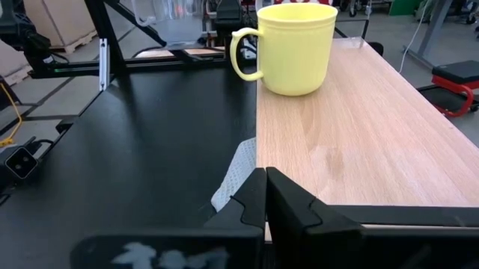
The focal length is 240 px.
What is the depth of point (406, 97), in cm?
28.2
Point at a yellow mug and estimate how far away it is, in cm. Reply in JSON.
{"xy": [295, 31], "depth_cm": 23.8}
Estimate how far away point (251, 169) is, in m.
0.370
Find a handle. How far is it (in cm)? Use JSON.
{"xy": [247, 31], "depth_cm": 26.0}
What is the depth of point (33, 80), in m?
2.827
